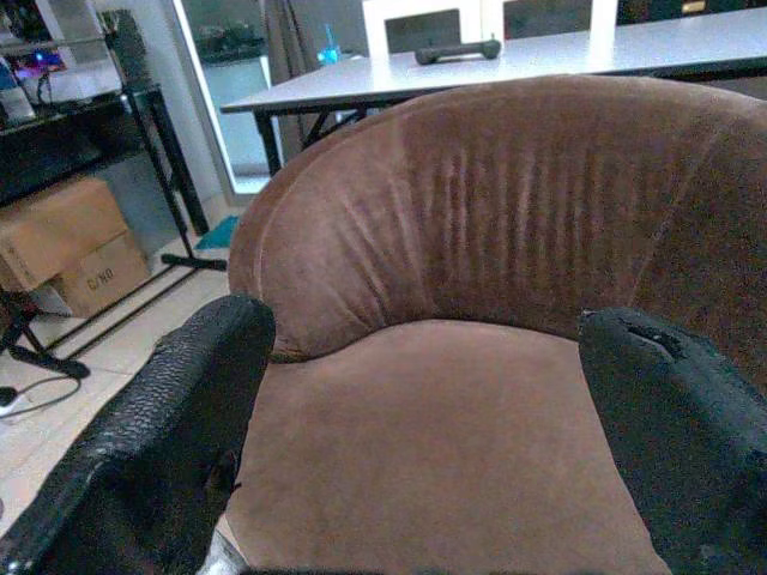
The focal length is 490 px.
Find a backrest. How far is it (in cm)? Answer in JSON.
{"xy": [523, 203], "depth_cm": 74.0}
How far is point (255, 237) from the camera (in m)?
0.756
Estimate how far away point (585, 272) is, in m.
0.707
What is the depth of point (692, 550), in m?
0.067
